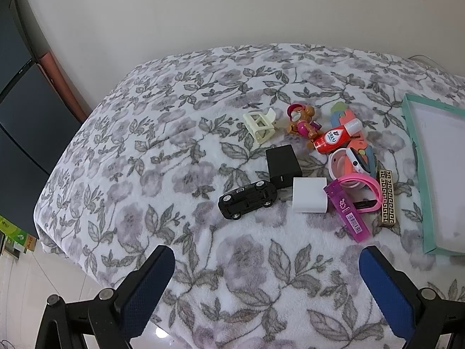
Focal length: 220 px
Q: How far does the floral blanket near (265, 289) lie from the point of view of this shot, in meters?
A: Estimated at 0.23 m.
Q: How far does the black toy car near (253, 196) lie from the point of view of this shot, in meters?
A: Estimated at 0.27 m.
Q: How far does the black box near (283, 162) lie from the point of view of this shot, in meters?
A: Estimated at 0.28 m.
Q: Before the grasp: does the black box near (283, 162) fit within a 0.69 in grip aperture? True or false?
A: false
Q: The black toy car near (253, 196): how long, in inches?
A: 3 in, roughly.
